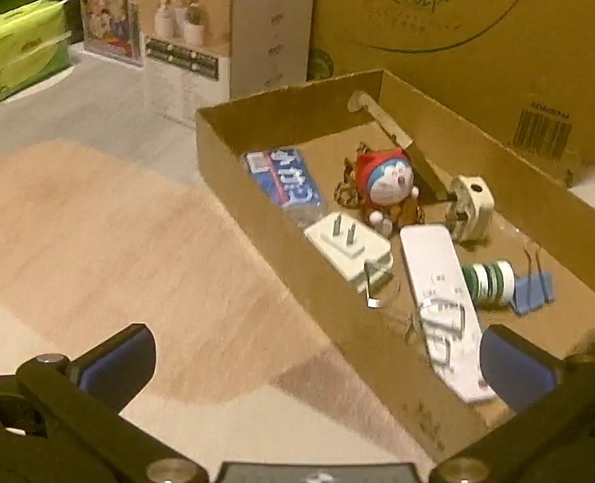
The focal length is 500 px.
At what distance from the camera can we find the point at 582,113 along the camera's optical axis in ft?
1.34

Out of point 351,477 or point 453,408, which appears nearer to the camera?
point 351,477

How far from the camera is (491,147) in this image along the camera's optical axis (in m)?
0.41

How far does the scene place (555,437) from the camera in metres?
0.07

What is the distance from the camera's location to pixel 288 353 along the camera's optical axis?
313 mm

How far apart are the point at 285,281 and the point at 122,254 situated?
0.416ft

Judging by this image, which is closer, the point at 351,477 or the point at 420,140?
the point at 351,477

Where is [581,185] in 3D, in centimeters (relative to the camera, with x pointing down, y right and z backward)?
(-5.6, 30.2, -46.6)

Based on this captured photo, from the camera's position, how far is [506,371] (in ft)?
0.37

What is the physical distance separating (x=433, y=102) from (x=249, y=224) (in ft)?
0.71

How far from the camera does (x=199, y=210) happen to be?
40.8 cm

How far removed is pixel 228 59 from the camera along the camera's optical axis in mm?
423

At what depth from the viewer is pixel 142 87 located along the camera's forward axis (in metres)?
0.57

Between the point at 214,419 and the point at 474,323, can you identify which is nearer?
the point at 214,419

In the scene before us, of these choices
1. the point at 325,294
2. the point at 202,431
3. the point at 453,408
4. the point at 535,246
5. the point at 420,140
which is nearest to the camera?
the point at 453,408

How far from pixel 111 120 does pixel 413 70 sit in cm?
32.8

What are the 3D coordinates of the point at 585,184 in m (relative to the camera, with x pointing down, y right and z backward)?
(-0.058, 0.309, -0.469)

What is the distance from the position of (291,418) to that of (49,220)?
10.31 inches

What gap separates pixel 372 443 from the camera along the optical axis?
269 mm

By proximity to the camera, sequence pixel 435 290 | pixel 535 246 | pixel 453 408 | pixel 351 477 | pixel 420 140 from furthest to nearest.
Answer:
pixel 420 140 → pixel 535 246 → pixel 435 290 → pixel 453 408 → pixel 351 477

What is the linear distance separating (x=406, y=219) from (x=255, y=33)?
22.0cm

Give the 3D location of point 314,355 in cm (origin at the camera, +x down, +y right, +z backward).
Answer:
(7.3, 1.0, -31.3)

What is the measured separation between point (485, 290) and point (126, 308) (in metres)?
0.25
